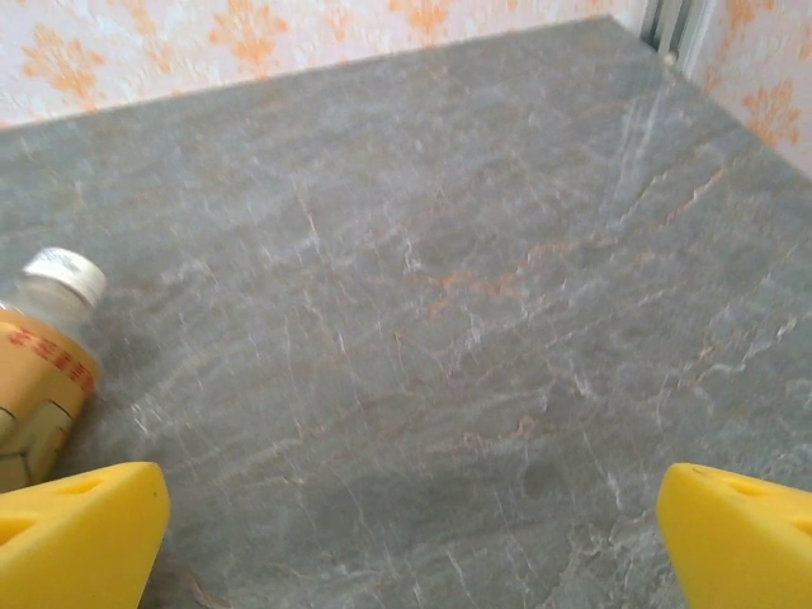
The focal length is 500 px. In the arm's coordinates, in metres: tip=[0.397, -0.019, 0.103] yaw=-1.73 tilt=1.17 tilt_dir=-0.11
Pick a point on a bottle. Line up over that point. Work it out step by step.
Bottle: pixel (48, 373)
Spot straight below the gripper: (444, 586)
Error right in the picture ≈ -0.140 m
Error up in the picture ≈ 0.065 m
Picture right, in the arm's axes = (cos(yaw), sin(yaw)) = (cos(-1.73), sin(-1.73)) = (-0.159, -0.987)
Picture up, in the arm's axes = (-sin(yaw), cos(yaw)) = (0.987, -0.159)
Move = error right × picture right + error up × picture up = -0.140 × (-0.159, -0.987) + 0.065 × (0.987, -0.159) = (0.086, 0.128) m
Goal = tip + move = (0.397, -0.019) + (0.086, 0.128) = (0.483, 0.109) m
Distance to move = √(0.086² + 0.128²) = 0.154 m
Lined up before the move (within 0.02 m)? 0.154 ≥ 0.02, so no
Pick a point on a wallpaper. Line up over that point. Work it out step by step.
Wallpaper: pixel (754, 64)
Spot straight below the gripper: (444, 586)
Error right in the picture ≈ 0.240 m
Error up in the picture ≈ 0.328 m
Picture right, in the arm's axes = (cos(yaw), sin(yaw)) = (cos(-1.73), sin(-1.73)) = (-0.159, -0.987)
Picture up, in the arm's axes = (-sin(yaw), cos(yaw)) = (0.987, -0.159)
Move = error right × picture right + error up × picture up = 0.240 × (-0.159, -0.987) + 0.328 × (0.987, -0.159) = (0.286, -0.289) m
Goal = tip + move = (0.397, -0.019) + (0.286, -0.289) = (0.683, -0.308) m
Distance to move = √(0.286² + (-0.289)²) = 0.407 m
Lined up before the move (within 0.02 m)? 0.407 ≥ 0.02, so no
